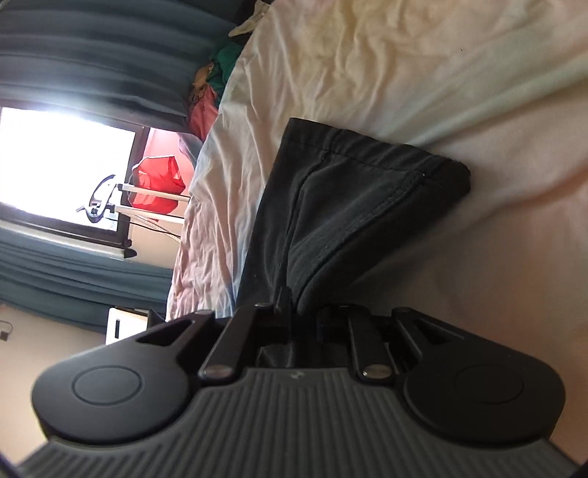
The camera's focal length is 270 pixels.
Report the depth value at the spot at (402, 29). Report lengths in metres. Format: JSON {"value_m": 0.213}
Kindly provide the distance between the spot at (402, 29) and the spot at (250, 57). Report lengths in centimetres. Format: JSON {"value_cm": 42.3}
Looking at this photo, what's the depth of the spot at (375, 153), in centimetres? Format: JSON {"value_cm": 18.1}
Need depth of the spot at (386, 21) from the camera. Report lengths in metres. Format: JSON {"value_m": 0.234}
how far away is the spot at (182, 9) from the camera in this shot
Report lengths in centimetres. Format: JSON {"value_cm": 105.2}
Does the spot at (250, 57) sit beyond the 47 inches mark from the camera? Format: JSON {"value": false}
